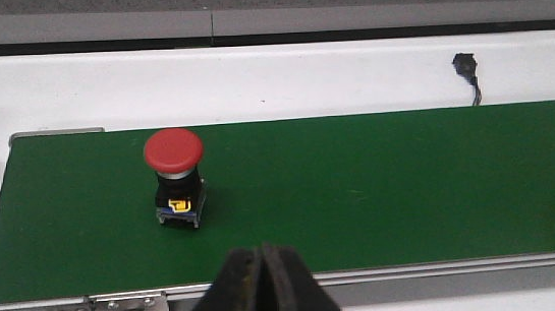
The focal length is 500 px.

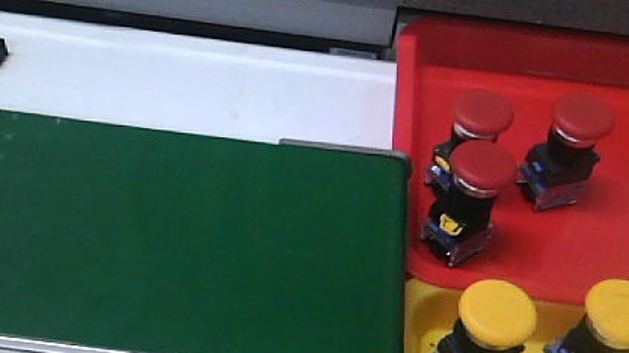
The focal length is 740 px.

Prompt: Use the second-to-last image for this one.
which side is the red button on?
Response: Left.

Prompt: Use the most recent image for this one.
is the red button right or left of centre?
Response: Right.

